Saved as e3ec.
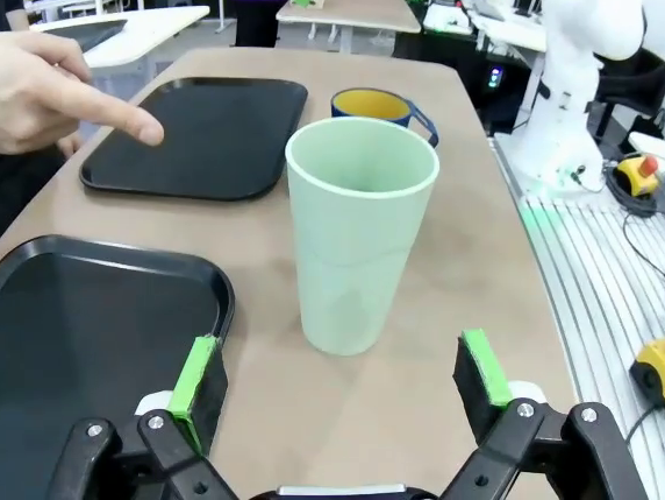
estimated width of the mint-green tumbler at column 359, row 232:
7 centimeters
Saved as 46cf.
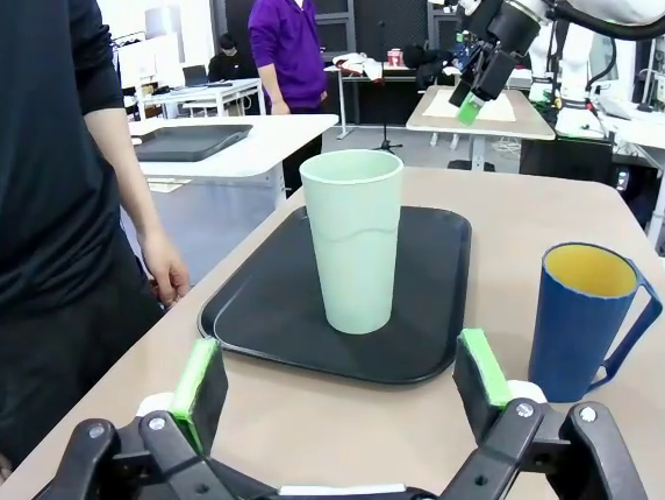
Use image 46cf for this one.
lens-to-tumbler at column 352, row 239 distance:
34 centimeters
